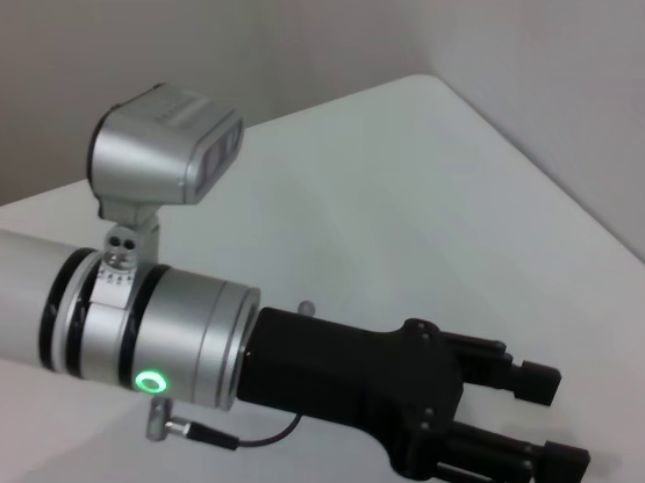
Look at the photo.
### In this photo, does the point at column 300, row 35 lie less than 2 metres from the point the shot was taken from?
yes

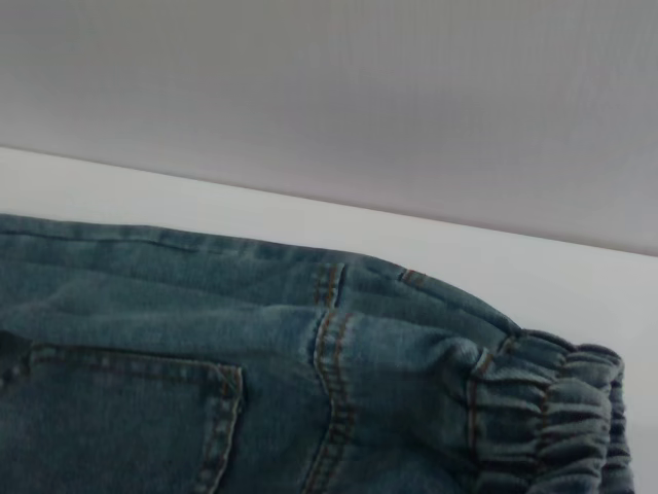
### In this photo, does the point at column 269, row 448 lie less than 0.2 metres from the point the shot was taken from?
no

